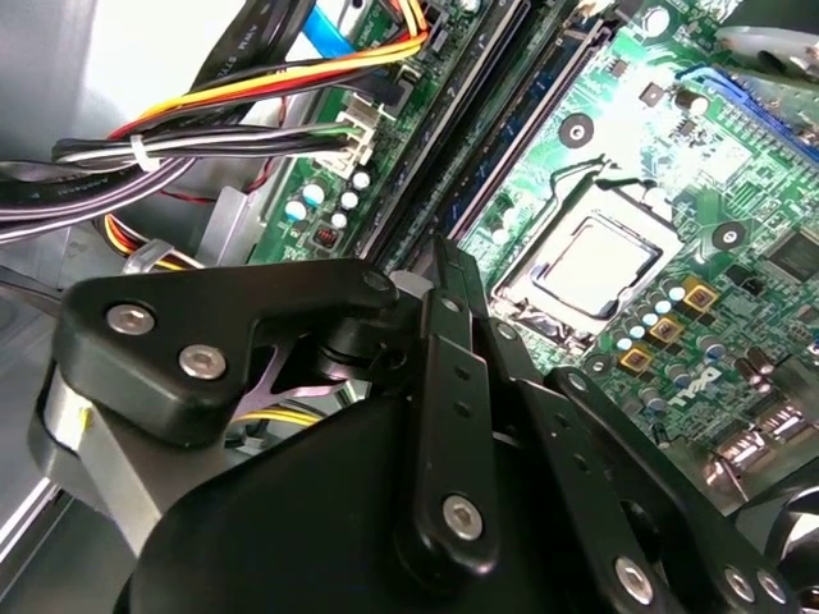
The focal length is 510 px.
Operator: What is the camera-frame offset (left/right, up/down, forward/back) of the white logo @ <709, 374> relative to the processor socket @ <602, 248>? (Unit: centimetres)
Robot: 6.3 centimeters right, then 5.3 centimeters down, then 3.5 centimeters forward
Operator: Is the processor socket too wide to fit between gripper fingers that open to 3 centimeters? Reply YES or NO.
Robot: YES
